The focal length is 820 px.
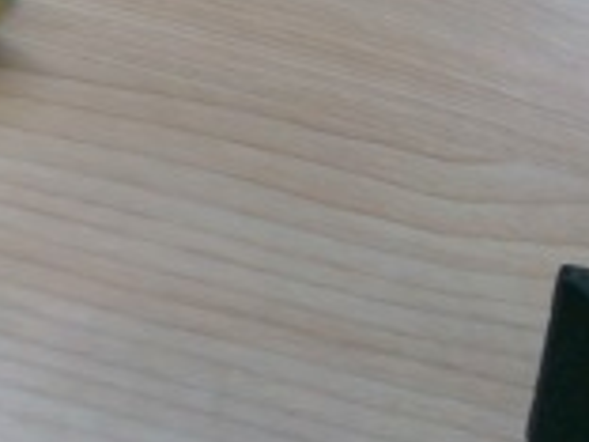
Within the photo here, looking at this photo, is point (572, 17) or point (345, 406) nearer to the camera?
point (345, 406)

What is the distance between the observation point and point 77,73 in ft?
0.580

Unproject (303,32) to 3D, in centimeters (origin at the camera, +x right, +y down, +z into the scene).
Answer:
(0.1, -4.3, 19.5)

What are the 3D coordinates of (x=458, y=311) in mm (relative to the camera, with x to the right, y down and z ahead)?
(29, 17, 162)

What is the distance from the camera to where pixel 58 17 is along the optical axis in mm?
185

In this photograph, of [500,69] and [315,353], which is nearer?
[315,353]

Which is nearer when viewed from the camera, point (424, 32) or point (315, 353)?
point (315, 353)

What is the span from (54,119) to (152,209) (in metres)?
0.031

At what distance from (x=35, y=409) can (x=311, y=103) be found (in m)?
0.089

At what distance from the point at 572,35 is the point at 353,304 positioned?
92 mm

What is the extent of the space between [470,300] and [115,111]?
8.0cm

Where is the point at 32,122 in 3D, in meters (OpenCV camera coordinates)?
(-0.055, -0.021, 0.167)

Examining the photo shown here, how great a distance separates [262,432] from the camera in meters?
0.142

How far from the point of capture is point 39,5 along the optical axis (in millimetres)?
186

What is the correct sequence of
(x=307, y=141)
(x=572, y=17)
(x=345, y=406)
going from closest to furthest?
1. (x=345, y=406)
2. (x=307, y=141)
3. (x=572, y=17)

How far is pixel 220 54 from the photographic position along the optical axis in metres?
0.187

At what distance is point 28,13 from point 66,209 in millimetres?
55

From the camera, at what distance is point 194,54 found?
7.32 inches

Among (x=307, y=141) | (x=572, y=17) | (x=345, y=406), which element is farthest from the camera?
(x=572, y=17)

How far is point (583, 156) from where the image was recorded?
0.189 meters

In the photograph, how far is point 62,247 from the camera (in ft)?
0.502

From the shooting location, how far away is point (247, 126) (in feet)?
0.582
